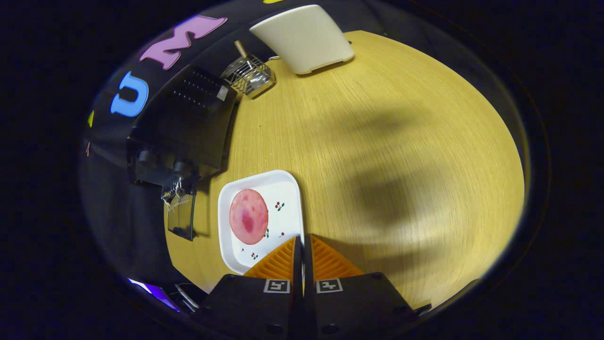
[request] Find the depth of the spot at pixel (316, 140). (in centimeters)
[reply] 18.2
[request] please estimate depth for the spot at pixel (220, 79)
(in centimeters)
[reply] 24.3
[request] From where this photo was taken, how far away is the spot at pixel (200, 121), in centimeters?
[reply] 20.4
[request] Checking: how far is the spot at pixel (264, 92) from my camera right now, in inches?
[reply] 10.4
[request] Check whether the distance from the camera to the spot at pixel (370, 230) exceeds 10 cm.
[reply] Yes
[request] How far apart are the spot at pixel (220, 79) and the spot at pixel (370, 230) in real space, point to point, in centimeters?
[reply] 42.1
